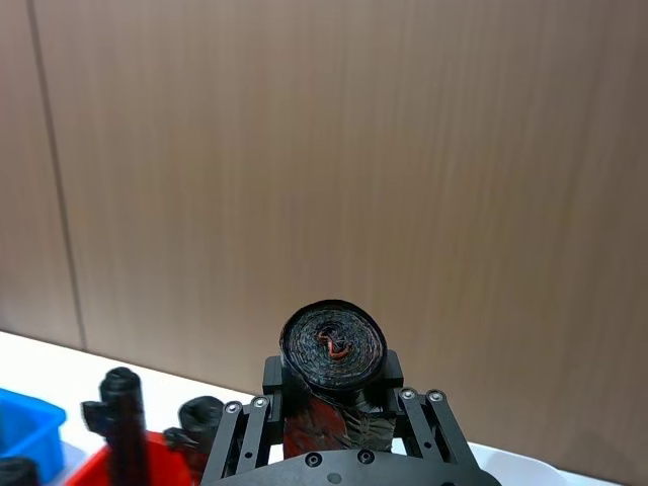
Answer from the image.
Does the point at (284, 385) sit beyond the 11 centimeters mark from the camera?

Yes

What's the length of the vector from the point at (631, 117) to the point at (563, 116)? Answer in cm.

I get 5.8 centimeters.

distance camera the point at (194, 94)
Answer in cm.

That's 50.4 centimeters.

